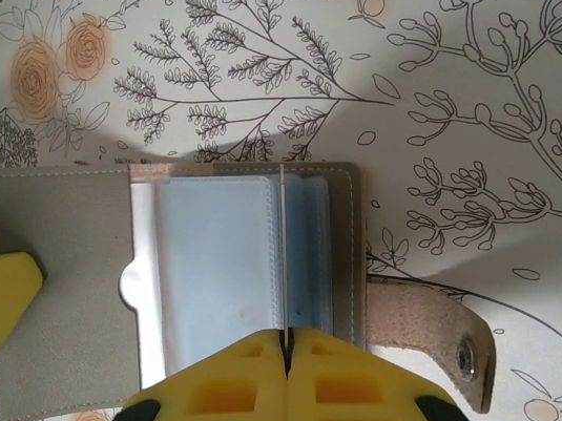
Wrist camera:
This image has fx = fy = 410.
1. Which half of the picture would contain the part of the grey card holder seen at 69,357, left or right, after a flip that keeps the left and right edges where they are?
left
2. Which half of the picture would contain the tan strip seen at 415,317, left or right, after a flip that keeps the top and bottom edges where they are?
left
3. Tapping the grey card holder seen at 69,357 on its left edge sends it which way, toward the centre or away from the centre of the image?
toward the centre
